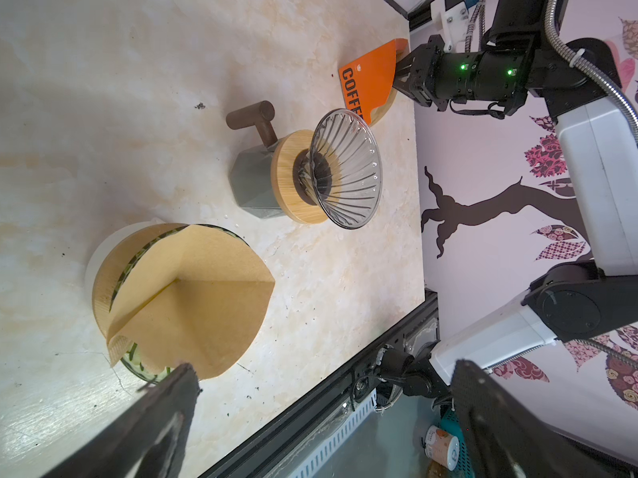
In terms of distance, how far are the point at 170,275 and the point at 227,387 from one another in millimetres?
208

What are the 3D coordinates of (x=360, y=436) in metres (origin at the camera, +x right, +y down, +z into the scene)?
(0.085, 0.371, 0.553)

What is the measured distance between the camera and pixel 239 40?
350 millimetres

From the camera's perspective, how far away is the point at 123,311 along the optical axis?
0.15m

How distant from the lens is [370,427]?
0.58m

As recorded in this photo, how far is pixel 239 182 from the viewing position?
1.099ft

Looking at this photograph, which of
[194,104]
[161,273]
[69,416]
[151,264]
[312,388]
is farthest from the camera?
[312,388]

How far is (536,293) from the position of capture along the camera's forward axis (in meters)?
0.34

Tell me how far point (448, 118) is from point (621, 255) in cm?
54.1

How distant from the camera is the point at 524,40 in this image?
0.30 metres

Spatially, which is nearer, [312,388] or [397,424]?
[312,388]

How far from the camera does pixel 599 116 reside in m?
0.26

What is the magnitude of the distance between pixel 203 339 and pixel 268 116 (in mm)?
208

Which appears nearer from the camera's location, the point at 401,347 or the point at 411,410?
the point at 401,347

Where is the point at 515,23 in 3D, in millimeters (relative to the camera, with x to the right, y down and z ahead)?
(233, -239, 302)

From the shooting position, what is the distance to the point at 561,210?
22.74 inches

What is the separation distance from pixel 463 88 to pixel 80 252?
47.7 cm

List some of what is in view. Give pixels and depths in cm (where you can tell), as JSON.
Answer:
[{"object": "brown paper coffee filter", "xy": [202, 302], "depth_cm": 21.9}, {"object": "orange filter pack", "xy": [371, 79], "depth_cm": 45.2}, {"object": "empty ribbed glass dripper", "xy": [346, 165]}]
